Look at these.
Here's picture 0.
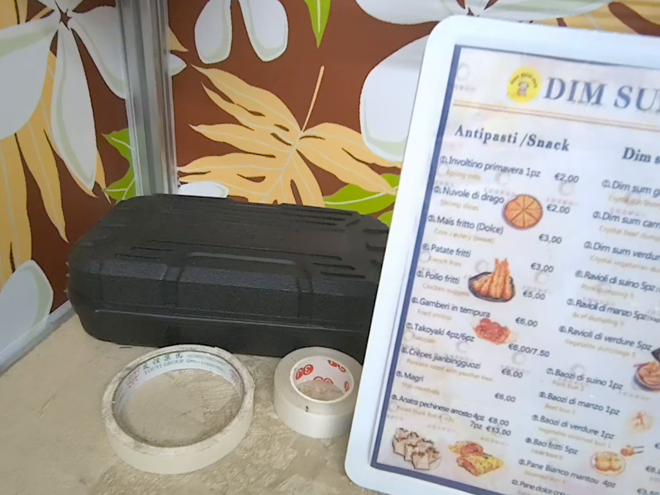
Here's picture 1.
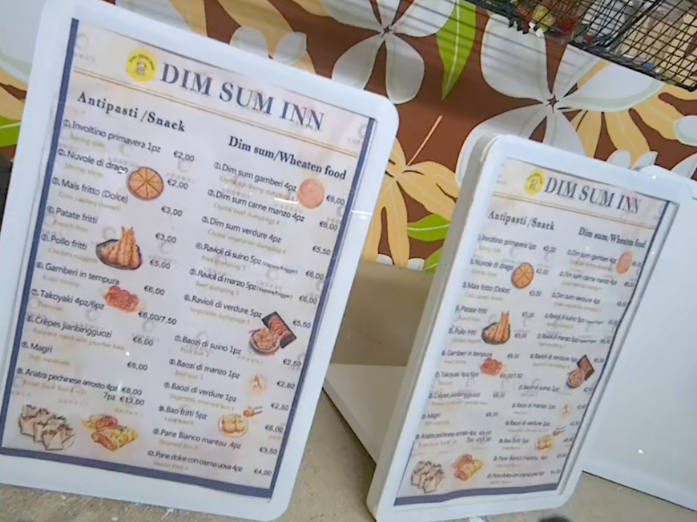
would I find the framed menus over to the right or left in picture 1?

left

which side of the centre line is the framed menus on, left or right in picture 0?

right

